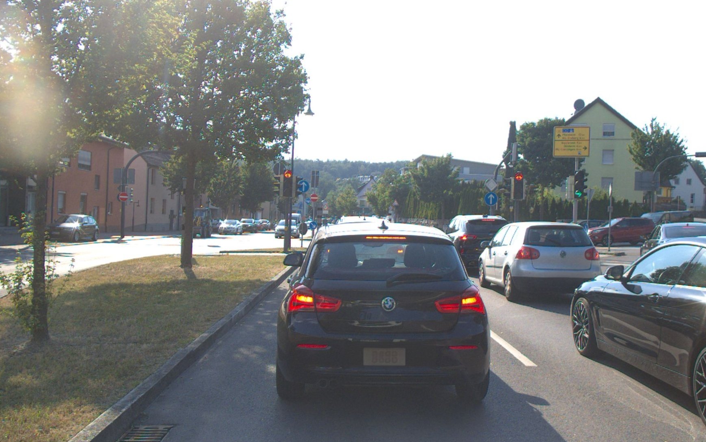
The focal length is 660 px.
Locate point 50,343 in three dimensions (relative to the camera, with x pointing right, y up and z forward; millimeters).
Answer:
(-3147, -1208, 6875)

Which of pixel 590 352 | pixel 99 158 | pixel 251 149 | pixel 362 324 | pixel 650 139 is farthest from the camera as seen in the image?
pixel 650 139

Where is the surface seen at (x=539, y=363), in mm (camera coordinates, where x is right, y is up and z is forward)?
(1990, -1452, 7018)

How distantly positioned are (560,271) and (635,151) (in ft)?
168

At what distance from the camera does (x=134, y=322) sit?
27.8ft

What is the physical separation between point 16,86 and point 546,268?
905 cm

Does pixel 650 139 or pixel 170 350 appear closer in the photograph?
pixel 170 350

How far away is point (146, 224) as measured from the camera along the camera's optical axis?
61.1 m

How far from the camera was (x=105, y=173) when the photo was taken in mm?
52257

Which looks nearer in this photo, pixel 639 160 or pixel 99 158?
pixel 99 158

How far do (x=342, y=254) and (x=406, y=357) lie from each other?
143cm

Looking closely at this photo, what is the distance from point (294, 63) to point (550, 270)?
8233mm

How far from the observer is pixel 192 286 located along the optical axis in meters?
13.2

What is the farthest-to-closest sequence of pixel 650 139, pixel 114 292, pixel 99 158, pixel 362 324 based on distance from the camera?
1. pixel 650 139
2. pixel 99 158
3. pixel 114 292
4. pixel 362 324

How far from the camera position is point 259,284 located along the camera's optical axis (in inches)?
547

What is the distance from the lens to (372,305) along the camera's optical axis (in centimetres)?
491

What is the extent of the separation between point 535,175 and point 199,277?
1660 inches

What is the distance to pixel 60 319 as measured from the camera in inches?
340

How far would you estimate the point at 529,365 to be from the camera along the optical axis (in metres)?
6.92

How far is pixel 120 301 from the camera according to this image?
10.8 m

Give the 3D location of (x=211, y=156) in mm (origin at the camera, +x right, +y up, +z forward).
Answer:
(-3397, 1469, 15756)

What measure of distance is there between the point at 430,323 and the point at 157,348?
10.8ft

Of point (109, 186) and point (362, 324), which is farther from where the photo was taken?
point (109, 186)
